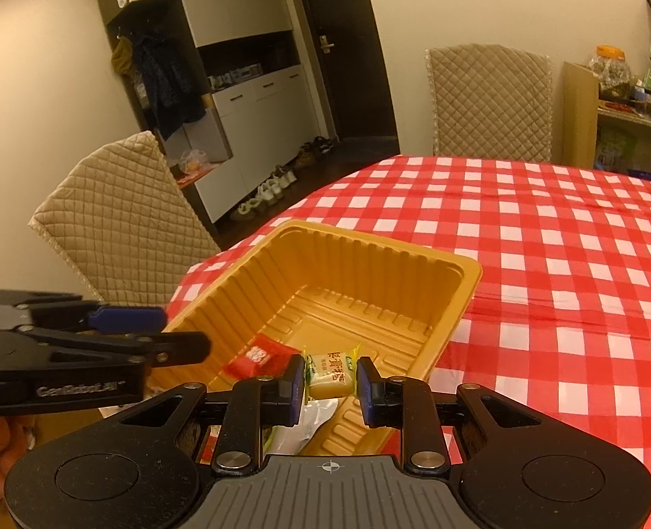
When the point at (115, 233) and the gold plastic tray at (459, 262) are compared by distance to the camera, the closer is the gold plastic tray at (459, 262).
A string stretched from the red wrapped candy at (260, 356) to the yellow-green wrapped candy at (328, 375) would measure 14.9 cm.
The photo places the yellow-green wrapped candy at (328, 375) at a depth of 13.2 cm.
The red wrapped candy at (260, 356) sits 26.7 cm from the camera.
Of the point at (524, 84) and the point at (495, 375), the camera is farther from the point at (524, 84).
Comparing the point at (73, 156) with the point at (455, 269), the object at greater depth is the point at (73, 156).
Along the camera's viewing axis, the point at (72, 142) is 144.7 cm out.
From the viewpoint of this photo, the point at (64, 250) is 59.4 cm away.
